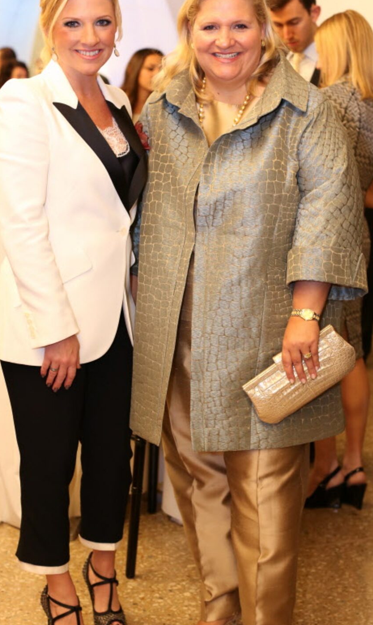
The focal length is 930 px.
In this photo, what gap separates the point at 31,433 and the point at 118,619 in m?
0.58

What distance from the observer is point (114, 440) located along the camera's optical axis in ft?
7.23

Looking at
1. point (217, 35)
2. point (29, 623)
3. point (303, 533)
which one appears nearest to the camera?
point (217, 35)

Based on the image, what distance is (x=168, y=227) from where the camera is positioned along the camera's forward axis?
201 centimetres

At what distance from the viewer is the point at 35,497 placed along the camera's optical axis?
6.91 feet

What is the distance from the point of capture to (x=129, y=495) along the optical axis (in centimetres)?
325

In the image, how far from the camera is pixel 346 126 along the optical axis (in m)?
2.87

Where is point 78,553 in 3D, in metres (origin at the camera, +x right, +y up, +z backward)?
(-0.32, -0.72, -2.75)

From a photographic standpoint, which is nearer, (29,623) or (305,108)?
(305,108)

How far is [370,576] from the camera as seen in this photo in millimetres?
2648

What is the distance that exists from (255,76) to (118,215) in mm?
421

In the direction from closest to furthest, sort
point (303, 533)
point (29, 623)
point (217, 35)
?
1. point (217, 35)
2. point (29, 623)
3. point (303, 533)

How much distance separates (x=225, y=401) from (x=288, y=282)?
0.29 m

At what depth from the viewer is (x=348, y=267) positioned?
195 centimetres

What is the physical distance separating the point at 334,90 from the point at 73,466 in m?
1.48

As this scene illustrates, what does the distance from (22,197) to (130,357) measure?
487 millimetres

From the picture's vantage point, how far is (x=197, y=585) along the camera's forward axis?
2580 mm

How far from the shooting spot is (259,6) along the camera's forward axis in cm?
194

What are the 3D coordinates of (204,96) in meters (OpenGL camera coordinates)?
(0.04, 0.47, -2.02)

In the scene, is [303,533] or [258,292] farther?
[303,533]

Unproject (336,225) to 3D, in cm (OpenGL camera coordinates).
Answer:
(31, 18, -192)

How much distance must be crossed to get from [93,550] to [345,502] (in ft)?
3.83
